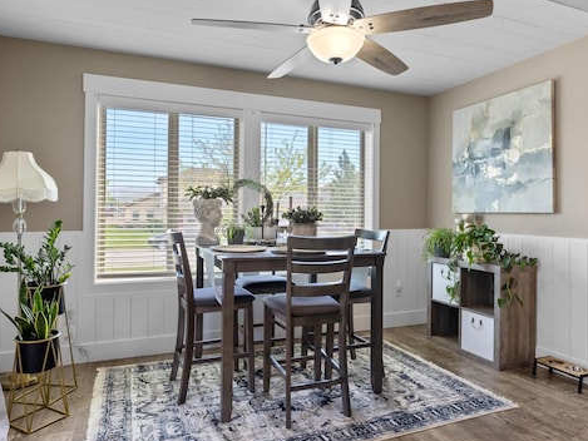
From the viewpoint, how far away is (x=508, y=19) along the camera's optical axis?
2.83m

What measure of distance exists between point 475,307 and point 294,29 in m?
2.78

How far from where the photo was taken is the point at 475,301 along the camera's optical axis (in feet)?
12.7

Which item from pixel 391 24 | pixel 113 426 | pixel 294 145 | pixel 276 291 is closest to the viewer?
pixel 391 24

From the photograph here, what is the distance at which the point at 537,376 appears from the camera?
3.21 m

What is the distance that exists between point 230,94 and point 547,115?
101 inches

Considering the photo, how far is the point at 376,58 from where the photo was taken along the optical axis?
2422 mm

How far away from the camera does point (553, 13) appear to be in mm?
2736

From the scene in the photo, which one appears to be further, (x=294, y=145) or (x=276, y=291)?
(x=294, y=145)

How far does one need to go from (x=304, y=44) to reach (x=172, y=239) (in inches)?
70.0

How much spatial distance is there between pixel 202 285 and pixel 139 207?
882mm

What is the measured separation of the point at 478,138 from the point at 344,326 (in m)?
2.47

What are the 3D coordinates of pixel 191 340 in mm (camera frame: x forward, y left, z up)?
(2664, 619, -718)

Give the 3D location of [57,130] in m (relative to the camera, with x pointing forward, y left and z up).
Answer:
(3.32, 1.81, 0.69)

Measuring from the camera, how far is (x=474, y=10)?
73.9 inches

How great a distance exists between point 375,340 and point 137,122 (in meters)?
2.52

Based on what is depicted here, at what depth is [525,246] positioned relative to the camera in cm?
358

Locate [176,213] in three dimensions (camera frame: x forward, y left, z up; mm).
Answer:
(3727, 1003, 61)

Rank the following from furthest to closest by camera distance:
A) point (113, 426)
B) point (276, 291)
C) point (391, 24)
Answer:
point (276, 291), point (113, 426), point (391, 24)

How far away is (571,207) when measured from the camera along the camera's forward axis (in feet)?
10.6

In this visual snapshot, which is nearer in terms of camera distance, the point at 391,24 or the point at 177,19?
the point at 391,24

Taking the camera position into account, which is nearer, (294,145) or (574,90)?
(574,90)

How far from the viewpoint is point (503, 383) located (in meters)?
3.07
